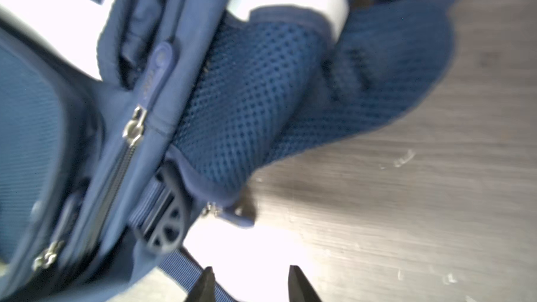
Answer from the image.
Operator: What distance along the pointing axis separates the jaws from the bag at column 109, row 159?
Robot: 1.2 in
Operator: Am I to the right of the bag, meaning I should slide left? True or false?
Robot: true
